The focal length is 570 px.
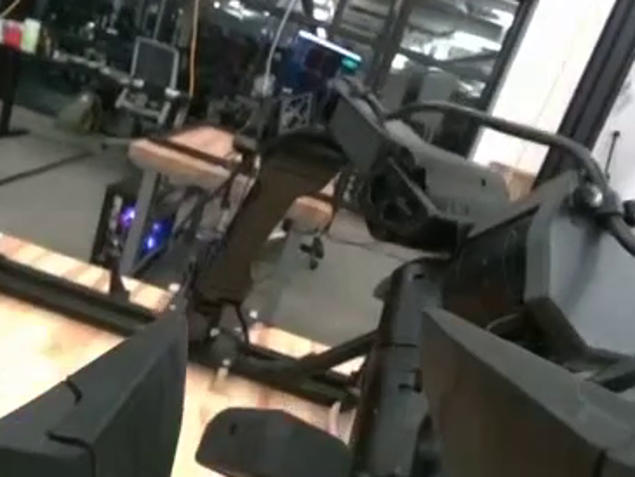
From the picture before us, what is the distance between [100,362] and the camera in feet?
0.26

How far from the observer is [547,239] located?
21.3 cm

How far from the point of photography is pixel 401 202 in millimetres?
300

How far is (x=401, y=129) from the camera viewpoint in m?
0.35

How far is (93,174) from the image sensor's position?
4.38 m

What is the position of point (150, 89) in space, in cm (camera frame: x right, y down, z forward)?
(-144.7, -128.6, 475.3)

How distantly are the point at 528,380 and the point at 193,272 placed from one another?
0.69 metres

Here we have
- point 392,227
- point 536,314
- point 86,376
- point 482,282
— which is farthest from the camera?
point 392,227

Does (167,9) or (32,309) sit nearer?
(32,309)

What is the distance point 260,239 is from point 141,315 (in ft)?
0.91

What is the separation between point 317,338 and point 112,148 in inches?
124.51

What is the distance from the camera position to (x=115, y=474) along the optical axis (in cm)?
6.4

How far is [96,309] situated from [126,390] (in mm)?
789

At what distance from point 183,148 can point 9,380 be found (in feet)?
5.64

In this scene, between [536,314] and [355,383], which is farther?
[355,383]

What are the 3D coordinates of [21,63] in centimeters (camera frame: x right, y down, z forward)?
(-248.6, -147.4, 449.8)

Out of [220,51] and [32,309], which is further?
[220,51]

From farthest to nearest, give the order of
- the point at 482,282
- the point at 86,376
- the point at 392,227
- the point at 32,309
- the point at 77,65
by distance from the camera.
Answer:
the point at 77,65 > the point at 32,309 > the point at 392,227 > the point at 482,282 > the point at 86,376

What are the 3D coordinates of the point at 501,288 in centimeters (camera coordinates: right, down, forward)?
(7.1, 1.9, 22.9)

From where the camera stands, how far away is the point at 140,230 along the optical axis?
7.020 ft

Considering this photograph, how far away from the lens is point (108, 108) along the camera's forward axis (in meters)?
4.96

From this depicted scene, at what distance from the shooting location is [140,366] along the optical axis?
0.08 m

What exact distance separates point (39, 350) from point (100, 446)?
0.70 metres
